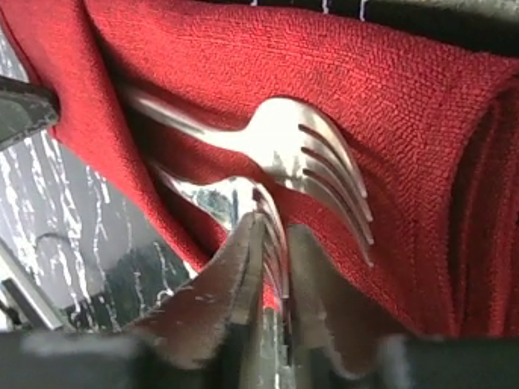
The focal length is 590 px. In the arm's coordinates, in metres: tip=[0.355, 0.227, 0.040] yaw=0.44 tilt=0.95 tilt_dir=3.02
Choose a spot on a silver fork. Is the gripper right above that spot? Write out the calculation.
Silver fork: pixel (289, 136)
Where the gripper would land: (297, 223)
Error right in the image ≈ -0.004 m
Error up in the image ≈ 0.023 m
Image right, in the arm's axes = (cos(yaw), sin(yaw)) = (cos(0.44), sin(0.44)) = (0.905, 0.426)
Image up, in the arm's axes = (-sin(yaw), cos(yaw)) = (-0.426, 0.905)
Move = error right × image right + error up × image up = -0.004 × (0.905, 0.426) + 0.023 × (-0.426, 0.905) = (-0.013, 0.019) m
Goal = tip + move = (0.355, 0.227) + (-0.013, 0.019) = (0.342, 0.246) m
Distance to move = √((-0.013)² + 0.019²) = 0.023 m
Lined up (within 0.02 m)? 0.023 ≥ 0.02, so no
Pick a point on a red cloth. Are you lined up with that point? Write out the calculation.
Red cloth: pixel (436, 120)
Where the gripper would land: (297, 223)
Error right in the image ≈ 0.040 m
Error up in the image ≈ 0.040 m
Image right, in the arm's axes = (cos(yaw), sin(yaw)) = (cos(0.44), sin(0.44)) = (0.905, 0.426)
Image up, in the arm's axes = (-sin(yaw), cos(yaw)) = (-0.426, 0.905)
Move = error right × image right + error up × image up = 0.040 × (0.905, 0.426) + 0.040 × (-0.426, 0.905) = (0.019, 0.053) m
Goal = tip + move = (0.355, 0.227) + (0.019, 0.053) = (0.374, 0.280) m
Distance to move = √(0.019² + 0.053²) = 0.056 m
Lined up (within 0.02 m)? 0.056 ≥ 0.02, so no
